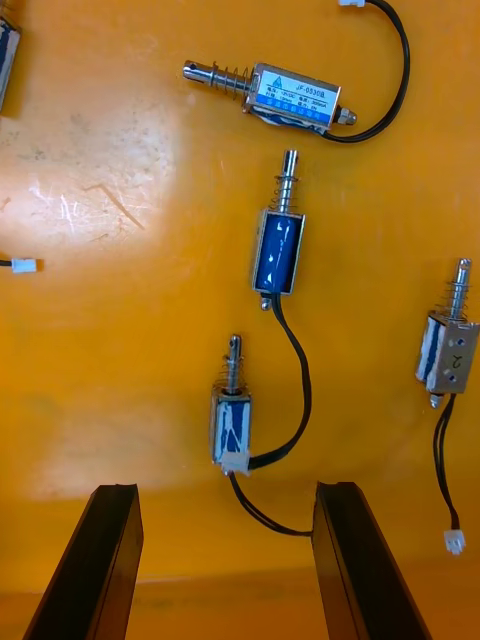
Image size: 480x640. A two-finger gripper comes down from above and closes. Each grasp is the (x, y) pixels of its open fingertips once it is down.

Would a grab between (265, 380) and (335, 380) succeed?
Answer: No

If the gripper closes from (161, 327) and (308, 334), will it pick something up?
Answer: No

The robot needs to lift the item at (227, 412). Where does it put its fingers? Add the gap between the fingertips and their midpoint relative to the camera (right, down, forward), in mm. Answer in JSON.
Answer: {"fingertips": [[186, 397], [275, 397]], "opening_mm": 38, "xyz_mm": [0, 37, 166]}

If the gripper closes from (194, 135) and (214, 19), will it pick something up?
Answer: Yes

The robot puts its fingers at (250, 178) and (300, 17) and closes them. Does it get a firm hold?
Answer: Yes

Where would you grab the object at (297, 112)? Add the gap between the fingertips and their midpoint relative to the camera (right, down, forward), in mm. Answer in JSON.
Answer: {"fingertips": [[269, 158], [300, 48]], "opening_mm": 38, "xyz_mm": [19, -73, 139]}

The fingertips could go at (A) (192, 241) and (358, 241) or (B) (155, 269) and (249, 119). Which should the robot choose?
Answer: A

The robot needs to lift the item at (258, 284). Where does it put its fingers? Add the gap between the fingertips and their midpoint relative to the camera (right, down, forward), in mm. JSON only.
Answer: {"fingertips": [[226, 245], [325, 248]], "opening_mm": 38, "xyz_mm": [18, -24, 152]}

